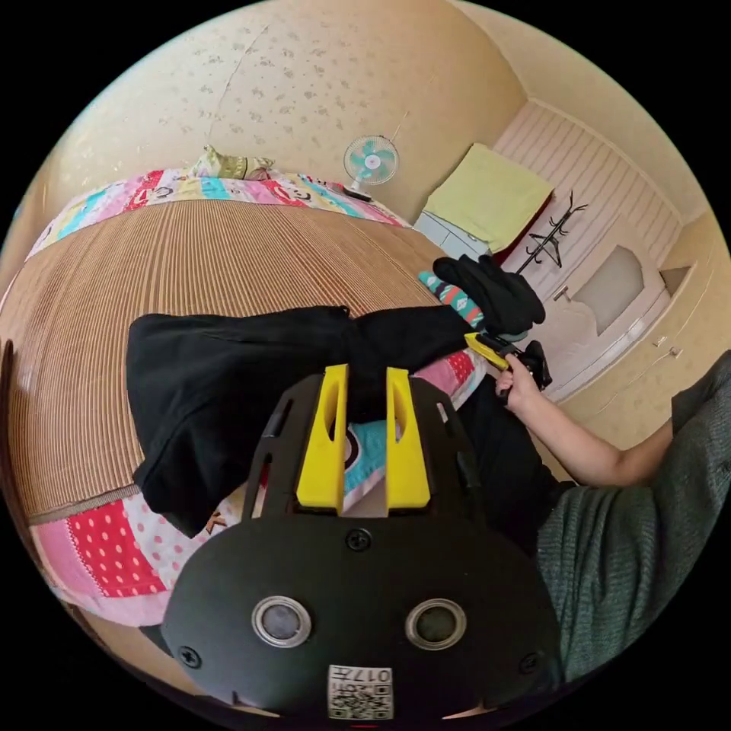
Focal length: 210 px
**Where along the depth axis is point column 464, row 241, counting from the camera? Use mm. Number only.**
1940

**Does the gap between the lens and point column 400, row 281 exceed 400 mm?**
yep

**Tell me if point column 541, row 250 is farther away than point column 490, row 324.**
yep

